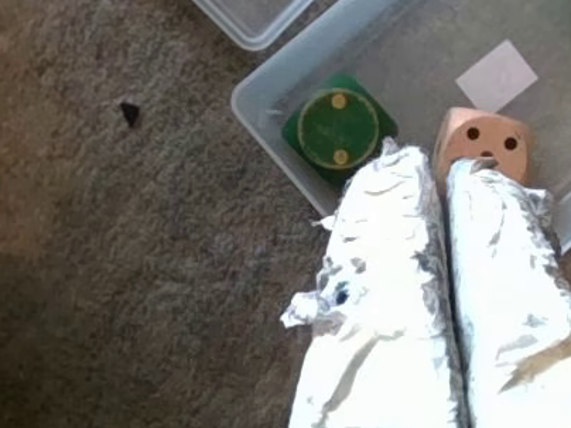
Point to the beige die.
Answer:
(482, 140)

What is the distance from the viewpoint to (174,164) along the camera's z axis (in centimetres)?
58.1

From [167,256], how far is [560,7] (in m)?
0.290

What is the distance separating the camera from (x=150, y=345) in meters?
0.586

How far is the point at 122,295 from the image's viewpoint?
587 millimetres

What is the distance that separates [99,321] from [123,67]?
0.161 metres

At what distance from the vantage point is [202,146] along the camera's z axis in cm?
57.9

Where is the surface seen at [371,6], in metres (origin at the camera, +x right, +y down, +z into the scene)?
(0.053, -0.127, 0.558)

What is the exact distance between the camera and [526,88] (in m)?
0.555

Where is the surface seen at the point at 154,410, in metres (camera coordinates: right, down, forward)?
(-0.083, 0.126, 0.587)

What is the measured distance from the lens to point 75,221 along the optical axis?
1.930 feet

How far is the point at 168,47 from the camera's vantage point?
580mm

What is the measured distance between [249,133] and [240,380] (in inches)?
6.16

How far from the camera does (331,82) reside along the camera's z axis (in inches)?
20.61
